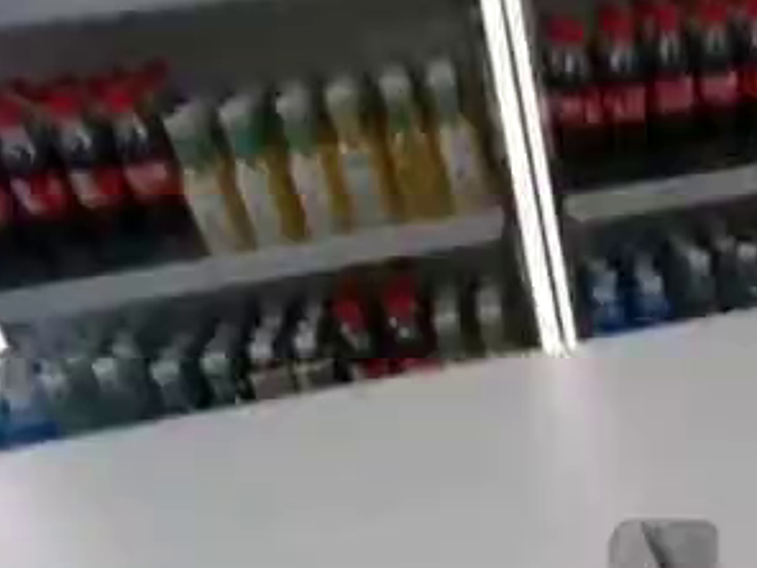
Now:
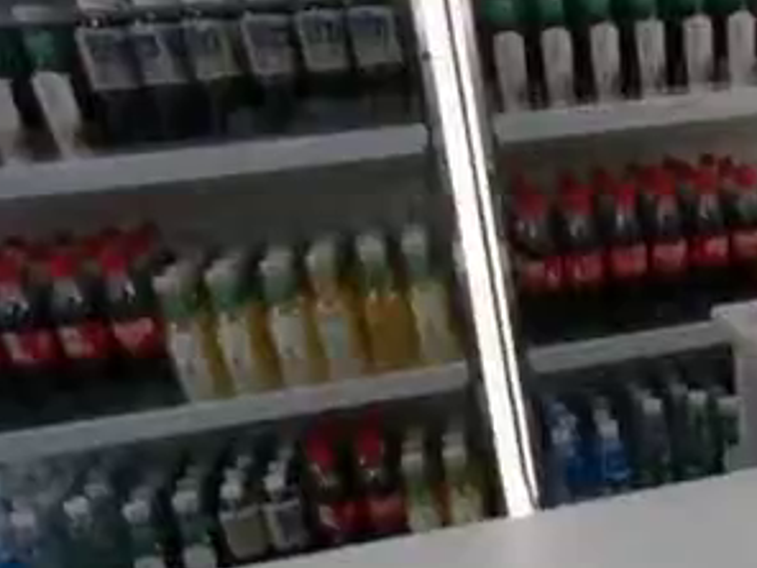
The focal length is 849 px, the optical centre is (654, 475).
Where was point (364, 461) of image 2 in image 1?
[395, 321]
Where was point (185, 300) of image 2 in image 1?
[199, 144]
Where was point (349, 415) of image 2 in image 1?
[377, 271]
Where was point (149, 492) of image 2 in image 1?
[177, 354]
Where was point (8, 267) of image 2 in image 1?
[12, 109]
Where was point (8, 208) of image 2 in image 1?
[5, 47]
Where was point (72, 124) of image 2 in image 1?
out of view
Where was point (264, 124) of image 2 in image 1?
out of view
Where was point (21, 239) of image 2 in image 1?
[24, 80]
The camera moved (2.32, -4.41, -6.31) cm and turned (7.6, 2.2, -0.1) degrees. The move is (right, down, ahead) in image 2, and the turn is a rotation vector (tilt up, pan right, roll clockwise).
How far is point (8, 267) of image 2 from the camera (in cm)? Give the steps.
In image 1: (12, 109)
Lens distortion: too large to triangulate
Estimated depth ≈ 124.7 cm
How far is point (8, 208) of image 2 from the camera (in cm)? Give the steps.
In image 1: (5, 47)
Lens distortion: too large to triangulate
Estimated depth ≈ 141.3 cm
